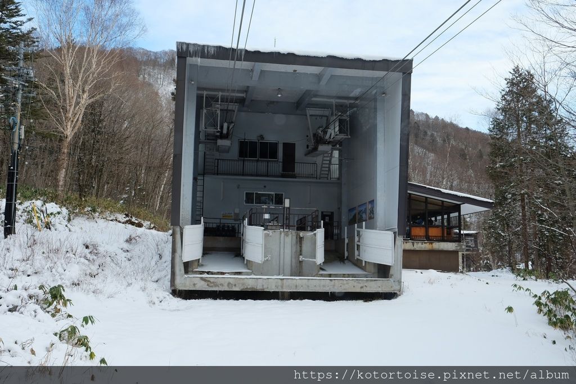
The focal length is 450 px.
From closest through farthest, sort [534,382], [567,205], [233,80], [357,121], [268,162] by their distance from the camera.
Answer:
[534,382] < [567,205] < [233,80] < [357,121] < [268,162]

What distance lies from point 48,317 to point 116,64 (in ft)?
87.3

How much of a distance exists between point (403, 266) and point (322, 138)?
8433 mm

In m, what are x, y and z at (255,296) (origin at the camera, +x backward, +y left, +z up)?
(-13.50, 0.97, -3.13)

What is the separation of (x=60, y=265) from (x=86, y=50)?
1242cm

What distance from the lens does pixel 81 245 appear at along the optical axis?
14273 mm

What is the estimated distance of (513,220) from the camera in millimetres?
29266

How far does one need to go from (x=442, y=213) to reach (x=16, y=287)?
2071 centimetres

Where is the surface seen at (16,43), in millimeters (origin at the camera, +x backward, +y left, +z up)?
(-24562, 14880, 8125)

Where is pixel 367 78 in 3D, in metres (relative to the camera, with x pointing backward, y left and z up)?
(-14.86, -2.63, 3.74)

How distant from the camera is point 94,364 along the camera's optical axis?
6.20 metres

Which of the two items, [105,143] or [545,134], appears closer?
[545,134]

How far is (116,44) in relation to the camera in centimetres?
2194

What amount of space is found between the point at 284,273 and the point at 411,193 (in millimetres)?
11696

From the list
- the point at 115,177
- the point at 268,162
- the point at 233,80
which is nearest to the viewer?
the point at 233,80

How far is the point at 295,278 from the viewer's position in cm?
1288

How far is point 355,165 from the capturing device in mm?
18406

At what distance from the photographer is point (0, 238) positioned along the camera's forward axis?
13156 mm

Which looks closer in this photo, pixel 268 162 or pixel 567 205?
pixel 567 205

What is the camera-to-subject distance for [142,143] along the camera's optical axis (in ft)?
101

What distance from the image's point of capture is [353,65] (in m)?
13.6

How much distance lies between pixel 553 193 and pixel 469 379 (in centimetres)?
1316

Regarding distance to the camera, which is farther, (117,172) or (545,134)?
(117,172)
